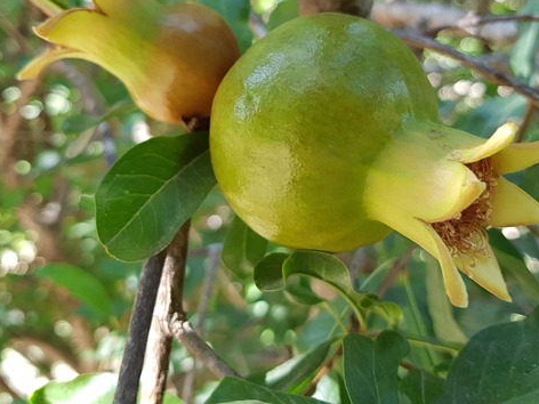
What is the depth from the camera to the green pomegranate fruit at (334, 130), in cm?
11.8
